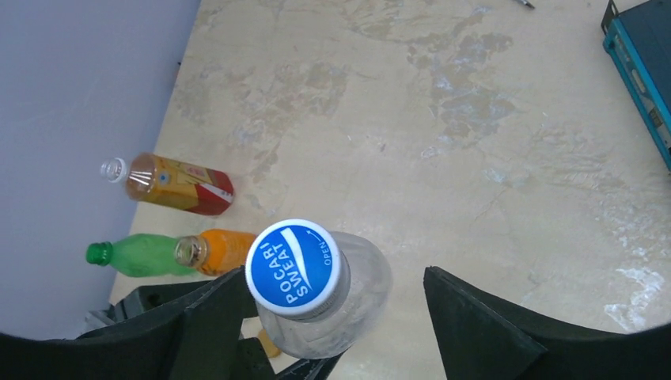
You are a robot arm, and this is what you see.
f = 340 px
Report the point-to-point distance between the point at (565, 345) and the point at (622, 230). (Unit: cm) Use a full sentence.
The point at (565, 345) and the point at (622, 230) are 34.6 cm apart.
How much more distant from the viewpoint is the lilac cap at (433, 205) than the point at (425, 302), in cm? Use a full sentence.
I don't see the lilac cap anywhere in the frame.
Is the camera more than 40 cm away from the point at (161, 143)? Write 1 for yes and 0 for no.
1
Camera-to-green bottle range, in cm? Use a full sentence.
The range from the camera to the green bottle is 46.6 cm.
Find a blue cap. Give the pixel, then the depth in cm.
(293, 267), 10.2 cm
